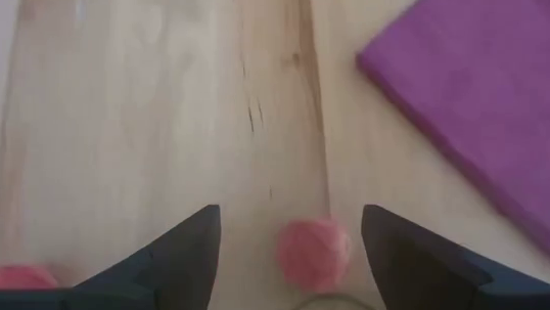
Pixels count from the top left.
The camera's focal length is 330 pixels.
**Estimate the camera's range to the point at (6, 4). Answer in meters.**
0.149 meters

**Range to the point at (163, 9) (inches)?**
6.0 inches

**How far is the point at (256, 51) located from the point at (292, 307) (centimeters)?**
10.9 centimeters

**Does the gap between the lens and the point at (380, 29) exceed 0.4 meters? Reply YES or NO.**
NO

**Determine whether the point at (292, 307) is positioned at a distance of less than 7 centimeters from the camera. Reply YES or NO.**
NO

